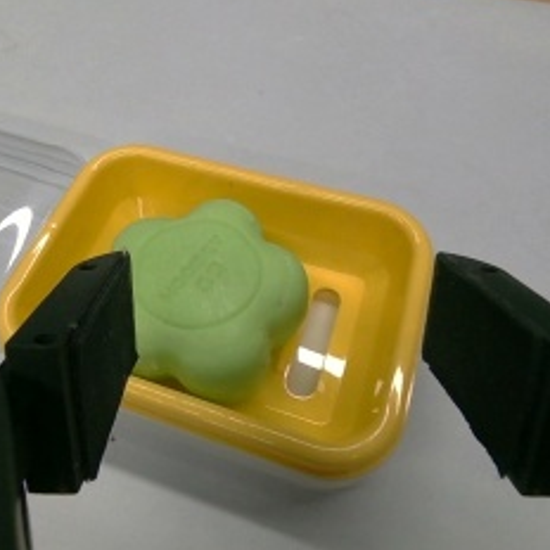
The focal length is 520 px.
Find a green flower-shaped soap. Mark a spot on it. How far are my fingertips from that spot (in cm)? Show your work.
Where the fingertips would meet: pixel (276, 309), depth ≈ 11.2 cm
Green flower-shaped soap: pixel (214, 295), depth ≈ 15.0 cm
Forward = object depth - fingertip depth = 15.0 - 11.2 = 3.8 cm
Right of the fingertips ≈ -1.5 cm
Down from the fingertips ≈ -0.1 cm
Total distance = sqrt(forward^2 + right^2 + down^2) = sqrt(3.8^2 + (-1.5)^2 + (-0.1)^2) = 4.1 cm
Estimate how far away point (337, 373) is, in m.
0.18
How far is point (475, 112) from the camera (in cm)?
24.8
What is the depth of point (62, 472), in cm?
7.1
